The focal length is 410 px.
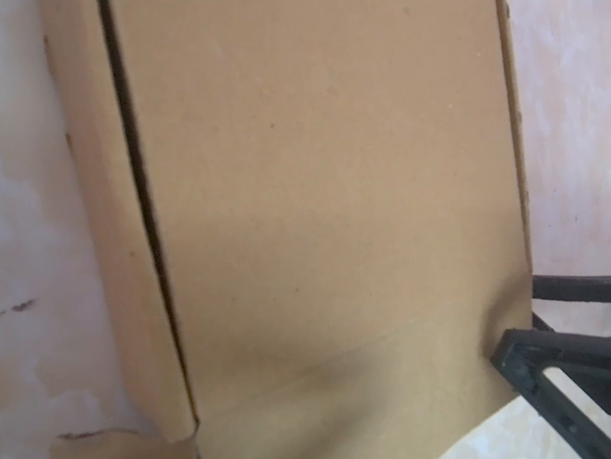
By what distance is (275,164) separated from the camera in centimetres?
10.2

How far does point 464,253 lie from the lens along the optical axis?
0.144 meters

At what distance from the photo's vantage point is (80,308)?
11.8 cm

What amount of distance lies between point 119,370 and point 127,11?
9.1 cm

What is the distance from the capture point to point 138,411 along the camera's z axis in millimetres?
124

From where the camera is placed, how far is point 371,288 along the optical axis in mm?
119

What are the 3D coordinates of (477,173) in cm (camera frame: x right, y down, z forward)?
(6.1, -1.8, 15.0)

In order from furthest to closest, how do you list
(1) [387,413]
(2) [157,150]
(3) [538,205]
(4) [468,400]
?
(3) [538,205] → (4) [468,400] → (1) [387,413] → (2) [157,150]

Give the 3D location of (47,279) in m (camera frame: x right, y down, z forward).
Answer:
(-0.072, 0.013, 0.114)

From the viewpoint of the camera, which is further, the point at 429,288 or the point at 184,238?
the point at 429,288

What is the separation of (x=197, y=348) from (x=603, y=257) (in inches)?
14.98

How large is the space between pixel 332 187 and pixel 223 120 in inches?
1.31

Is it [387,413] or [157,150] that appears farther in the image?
[387,413]

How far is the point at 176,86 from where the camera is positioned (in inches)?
3.54

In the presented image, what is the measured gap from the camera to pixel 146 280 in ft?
0.281

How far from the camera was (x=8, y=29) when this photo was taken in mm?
115

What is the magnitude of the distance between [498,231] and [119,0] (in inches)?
5.42

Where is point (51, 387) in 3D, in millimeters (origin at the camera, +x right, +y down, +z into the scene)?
(-71, 42, 111)

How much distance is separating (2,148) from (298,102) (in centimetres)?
7.9

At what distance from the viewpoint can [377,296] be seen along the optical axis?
0.393ft

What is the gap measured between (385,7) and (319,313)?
87 mm

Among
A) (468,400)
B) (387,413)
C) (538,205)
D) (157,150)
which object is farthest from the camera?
(538,205)

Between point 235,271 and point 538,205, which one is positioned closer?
point 235,271
